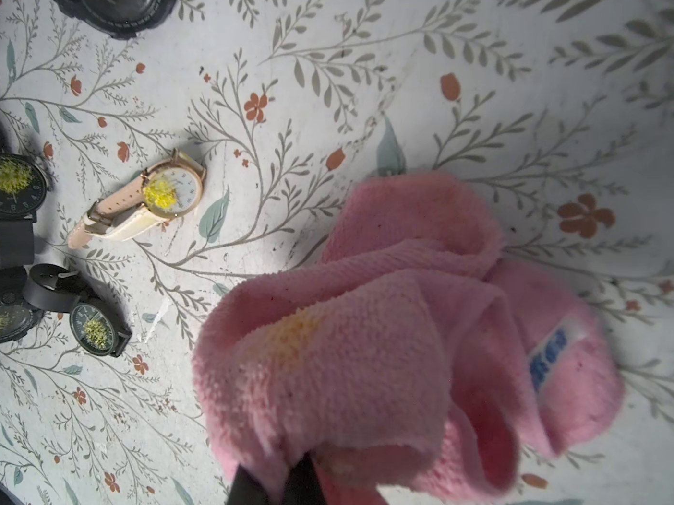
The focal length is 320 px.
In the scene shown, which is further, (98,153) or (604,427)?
(98,153)

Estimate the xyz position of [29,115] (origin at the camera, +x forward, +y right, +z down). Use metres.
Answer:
(0.201, -0.226, -0.095)

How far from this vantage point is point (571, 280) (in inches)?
5.38

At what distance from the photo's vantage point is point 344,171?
151 millimetres

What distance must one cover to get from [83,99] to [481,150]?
23.1 centimetres

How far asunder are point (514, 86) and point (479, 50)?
0.018 m

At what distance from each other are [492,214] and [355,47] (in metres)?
0.085

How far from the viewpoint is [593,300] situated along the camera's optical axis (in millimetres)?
136

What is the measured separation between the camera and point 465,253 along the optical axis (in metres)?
0.132

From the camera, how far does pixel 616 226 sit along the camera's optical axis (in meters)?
0.131

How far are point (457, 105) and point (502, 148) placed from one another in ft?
0.074

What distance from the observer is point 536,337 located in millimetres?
132

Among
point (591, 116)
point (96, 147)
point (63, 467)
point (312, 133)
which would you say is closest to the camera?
point (591, 116)

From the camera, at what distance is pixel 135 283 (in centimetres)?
19.9

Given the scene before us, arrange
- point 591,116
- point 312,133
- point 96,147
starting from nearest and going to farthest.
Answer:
point 591,116 < point 312,133 < point 96,147

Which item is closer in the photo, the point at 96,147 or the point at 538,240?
the point at 538,240

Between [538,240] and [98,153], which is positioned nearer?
[538,240]

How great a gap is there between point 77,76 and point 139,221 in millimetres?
110

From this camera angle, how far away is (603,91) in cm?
12.5

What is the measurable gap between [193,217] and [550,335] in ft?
0.563

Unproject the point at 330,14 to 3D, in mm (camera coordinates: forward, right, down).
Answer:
(141, -4, -95)

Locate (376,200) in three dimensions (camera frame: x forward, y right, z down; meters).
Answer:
(0.139, 0.015, -0.020)

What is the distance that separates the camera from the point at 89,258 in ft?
0.680
